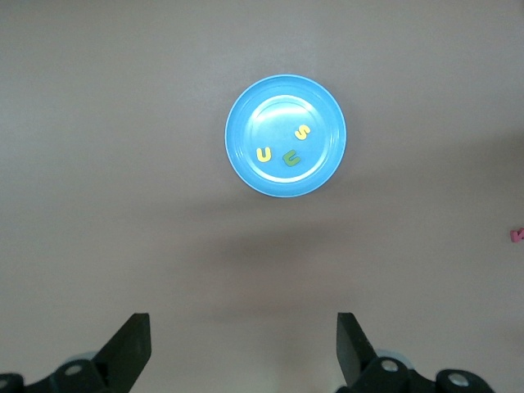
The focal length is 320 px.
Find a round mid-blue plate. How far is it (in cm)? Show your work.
Position in the image: (286, 124)
Opposite edges: (285, 74), (285, 196)
Apparent size = 196 - 74 = 122 px
Actual size ≈ 19.7 cm
Depth = focal length * actual size / apparent size = 320 * 19.7 / 122 = 51.7 cm
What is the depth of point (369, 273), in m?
0.59
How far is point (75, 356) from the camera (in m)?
0.64
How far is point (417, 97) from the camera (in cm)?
52.3
